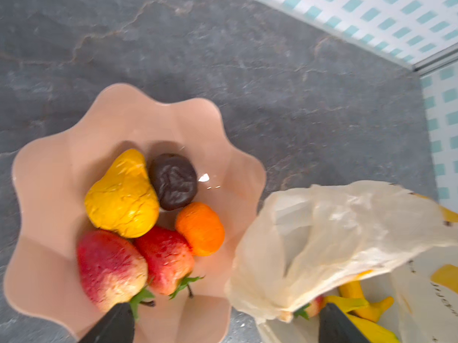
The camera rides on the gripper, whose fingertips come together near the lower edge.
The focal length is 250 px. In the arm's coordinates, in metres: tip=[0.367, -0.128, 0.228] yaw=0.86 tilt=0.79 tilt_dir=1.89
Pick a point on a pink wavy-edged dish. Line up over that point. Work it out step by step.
Pink wavy-edged dish: at (47, 177)
Spot straight below the gripper: (142, 268)
Gap right in the image ~ -0.083 m
Gap up in the image ~ 0.075 m
Image right, in the arm's axes = (cos(yaw), sin(yaw)) = (cos(0.86), sin(0.86)) = (0.652, 0.758)
Image up, in the arm's axes = (-sin(yaw), cos(yaw)) = (-0.758, 0.652)
Move = gap right * image right + gap up * image up = -0.083 * (0.652, 0.758) + 0.075 * (-0.758, 0.652) = (-0.111, -0.014) m
Target = tip + move = (0.367, -0.128) + (-0.111, -0.014) = (0.256, -0.142) m
Distance to move = sqrt((-0.111)**2 + (-0.014)**2) = 0.112 m
Lined up before the move (within 0.02 m)? 0.112 >= 0.02, so no
